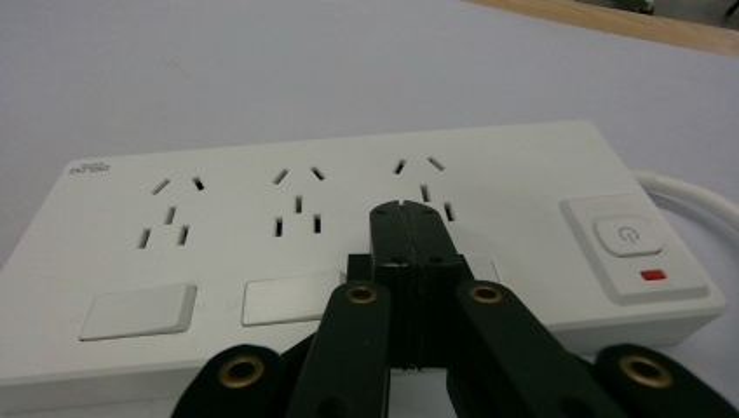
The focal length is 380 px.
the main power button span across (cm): 1.9
